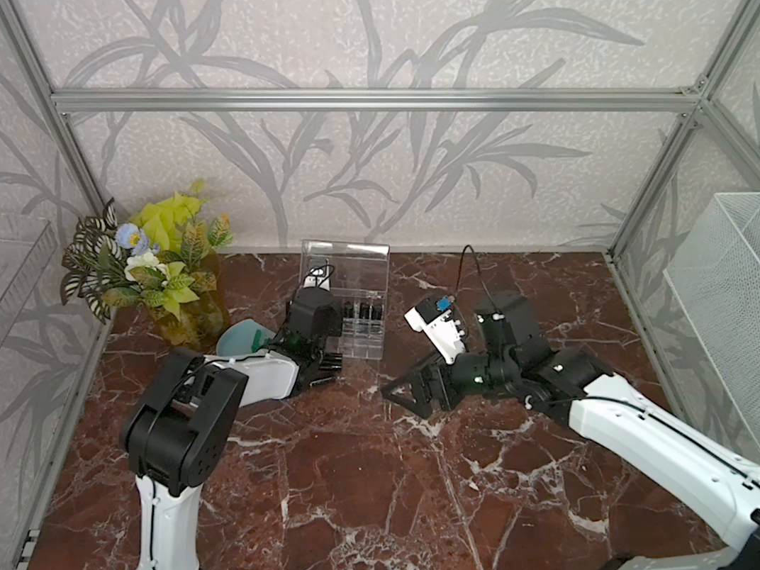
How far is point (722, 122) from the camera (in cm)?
90.6
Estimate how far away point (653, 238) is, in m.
1.154
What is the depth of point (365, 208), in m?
1.190
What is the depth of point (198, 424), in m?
0.535
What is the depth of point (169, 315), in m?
0.894
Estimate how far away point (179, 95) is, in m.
0.950
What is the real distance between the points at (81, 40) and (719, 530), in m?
1.102
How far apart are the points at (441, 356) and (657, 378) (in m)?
0.603
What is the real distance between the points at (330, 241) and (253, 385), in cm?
65.2
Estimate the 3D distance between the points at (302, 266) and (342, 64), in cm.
44.8
